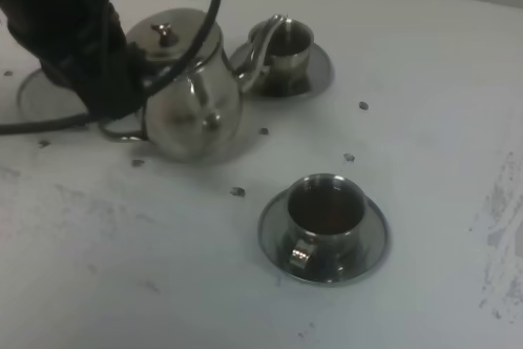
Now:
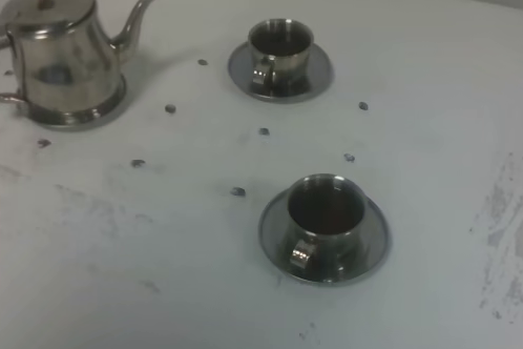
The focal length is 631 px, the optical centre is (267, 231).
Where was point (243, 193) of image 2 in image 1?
[242, 193]
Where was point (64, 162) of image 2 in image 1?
[64, 162]
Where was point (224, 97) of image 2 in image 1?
hidden
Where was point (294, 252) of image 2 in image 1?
[294, 252]
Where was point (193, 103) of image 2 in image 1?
hidden
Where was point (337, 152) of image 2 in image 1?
[337, 152]
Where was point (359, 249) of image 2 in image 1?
[359, 249]
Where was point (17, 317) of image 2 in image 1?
[16, 318]
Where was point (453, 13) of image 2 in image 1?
[453, 12]
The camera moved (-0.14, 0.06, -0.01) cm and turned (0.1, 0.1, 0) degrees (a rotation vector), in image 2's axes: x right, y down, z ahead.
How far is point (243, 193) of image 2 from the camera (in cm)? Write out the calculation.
Same point in image 1: (242, 193)
Lens distortion: small
Corrected for the turn = (242, 193) rotated by (-0.1, -0.1, 0) degrees = (241, 194)
Parallax in x = 241 − 243 = -2 px, too small to triangulate
Depth by eye ≈ 49.6 cm
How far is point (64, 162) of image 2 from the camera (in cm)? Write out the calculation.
Same point in image 1: (64, 162)
Lens distortion: small
Corrected for the turn = (64, 162) rotated by (-0.1, -0.1, 0) degrees = (63, 163)
Parallax in x = 63 − 64 = -1 px, too small to triangulate
Depth by eye ≈ 51.7 cm
